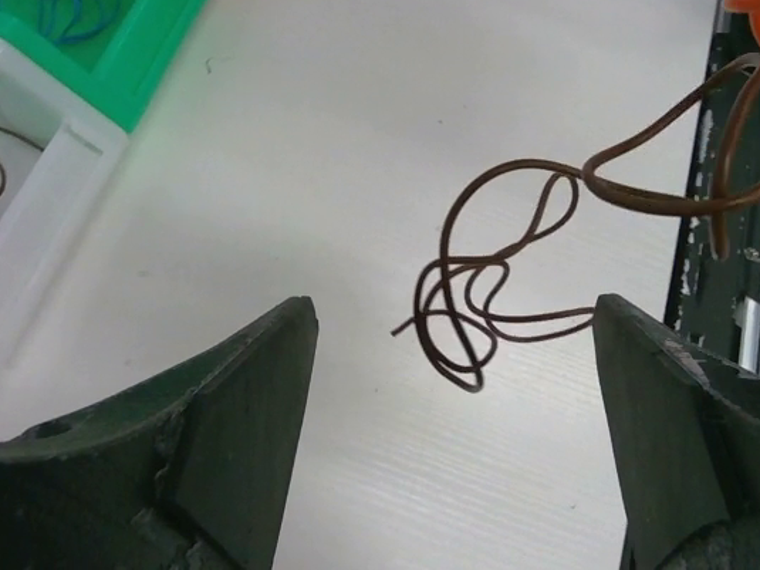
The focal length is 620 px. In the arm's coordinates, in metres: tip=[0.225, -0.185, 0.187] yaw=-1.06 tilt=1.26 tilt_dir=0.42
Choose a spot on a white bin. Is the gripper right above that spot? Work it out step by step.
White bin: pixel (34, 222)
Where the gripper would land: (369, 390)
Error right in the image ≈ -0.150 m
Error up in the image ≈ 0.061 m
Image right, in the arm's axes = (cos(yaw), sin(yaw)) = (cos(-1.06), sin(-1.06)) = (0.489, -0.872)
Image up, in the arm's axes = (-sin(yaw), cos(yaw)) = (0.872, 0.489)
Move = error right × image right + error up × image up = -0.150 × (0.489, -0.872) + 0.061 × (0.872, 0.489) = (-0.020, 0.161) m
Target = tip + move = (0.225, -0.185) + (-0.020, 0.161) = (0.205, -0.024) m
Distance to move = √((-0.020)² + 0.161²) = 0.162 m
Lined up (within 0.02 m)? 0.162 ≥ 0.02, so no
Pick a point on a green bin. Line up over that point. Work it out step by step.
Green bin: pixel (155, 23)
Where the gripper would land: (369, 390)
Error right in the image ≈ -0.120 m
Error up in the image ≈ 0.173 m
Image right, in the arm's axes = (cos(yaw), sin(yaw)) = (cos(-1.06), sin(-1.06)) = (0.489, -0.872)
Image up, in the arm's axes = (-sin(yaw), cos(yaw)) = (0.872, 0.489)
Move = error right × image right + error up × image up = -0.120 × (0.489, -0.872) + 0.173 × (0.872, 0.489) = (0.092, 0.189) m
Target = tip + move = (0.225, -0.185) + (0.092, 0.189) = (0.317, 0.004) m
Distance to move = √(0.092² + 0.189²) = 0.210 m
Lined up before the move (within 0.02 m)? 0.210 ≥ 0.02, so no
